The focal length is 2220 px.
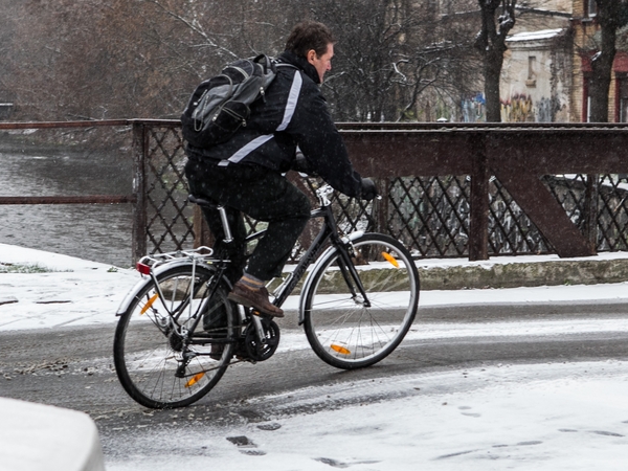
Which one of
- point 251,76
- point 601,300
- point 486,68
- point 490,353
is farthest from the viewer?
point 486,68

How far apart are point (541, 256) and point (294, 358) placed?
6.33m

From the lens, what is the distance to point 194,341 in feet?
33.4

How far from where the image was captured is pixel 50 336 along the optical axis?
1360 cm

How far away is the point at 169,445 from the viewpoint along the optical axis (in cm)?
896

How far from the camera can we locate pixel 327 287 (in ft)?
37.0

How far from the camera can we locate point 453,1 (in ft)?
213

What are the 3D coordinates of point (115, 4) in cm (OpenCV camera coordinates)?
(-601, -699, 6716)

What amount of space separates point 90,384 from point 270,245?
139 cm

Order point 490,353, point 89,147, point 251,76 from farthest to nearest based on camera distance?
point 89,147 → point 490,353 → point 251,76

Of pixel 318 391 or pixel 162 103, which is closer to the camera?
pixel 318 391

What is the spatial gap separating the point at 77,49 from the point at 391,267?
6618 centimetres

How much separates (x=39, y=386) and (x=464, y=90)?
52.6 metres

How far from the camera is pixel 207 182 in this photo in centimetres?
1011

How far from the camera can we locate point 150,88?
2573 inches

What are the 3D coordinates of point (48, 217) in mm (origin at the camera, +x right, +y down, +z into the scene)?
(-6769, -467, 56527)

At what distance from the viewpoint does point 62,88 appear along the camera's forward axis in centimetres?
7789

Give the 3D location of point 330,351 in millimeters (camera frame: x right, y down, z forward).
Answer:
(84, 602, 11540)

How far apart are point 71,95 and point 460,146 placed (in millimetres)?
60336

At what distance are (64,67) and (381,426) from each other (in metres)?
69.8

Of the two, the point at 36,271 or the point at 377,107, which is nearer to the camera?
the point at 36,271

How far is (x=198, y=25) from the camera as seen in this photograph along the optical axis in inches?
2455

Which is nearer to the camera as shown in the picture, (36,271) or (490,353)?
(490,353)
